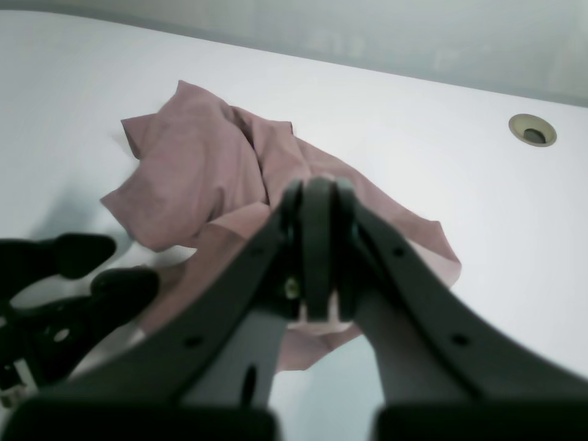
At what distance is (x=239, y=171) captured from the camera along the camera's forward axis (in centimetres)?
36.0

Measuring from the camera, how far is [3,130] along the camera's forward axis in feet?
1.451

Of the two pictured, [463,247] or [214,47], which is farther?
[214,47]

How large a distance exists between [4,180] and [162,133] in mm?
192

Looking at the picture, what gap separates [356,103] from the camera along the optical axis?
484 mm

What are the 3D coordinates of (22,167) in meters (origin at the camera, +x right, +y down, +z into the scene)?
(-0.305, -0.060, 0.411)

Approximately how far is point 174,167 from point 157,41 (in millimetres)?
325

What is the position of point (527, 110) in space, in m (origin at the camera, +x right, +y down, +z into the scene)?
(0.360, -0.170, 0.482)

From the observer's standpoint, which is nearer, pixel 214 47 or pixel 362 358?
pixel 362 358

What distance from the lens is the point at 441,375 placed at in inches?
2.06

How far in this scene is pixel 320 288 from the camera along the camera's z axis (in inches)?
3.77

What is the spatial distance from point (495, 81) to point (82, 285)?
66.9 cm

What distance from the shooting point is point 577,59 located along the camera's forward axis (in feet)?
1.612

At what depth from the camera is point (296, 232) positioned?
98 mm

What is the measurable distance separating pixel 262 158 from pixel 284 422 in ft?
0.845

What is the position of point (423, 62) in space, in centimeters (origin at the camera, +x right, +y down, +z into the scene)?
(22.9, -27.9, 57.0)

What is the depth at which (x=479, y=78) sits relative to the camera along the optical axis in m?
0.561

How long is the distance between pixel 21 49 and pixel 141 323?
1.582ft

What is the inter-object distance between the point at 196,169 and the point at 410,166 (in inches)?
10.08

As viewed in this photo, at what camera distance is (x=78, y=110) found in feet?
1.518

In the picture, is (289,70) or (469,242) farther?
(289,70)
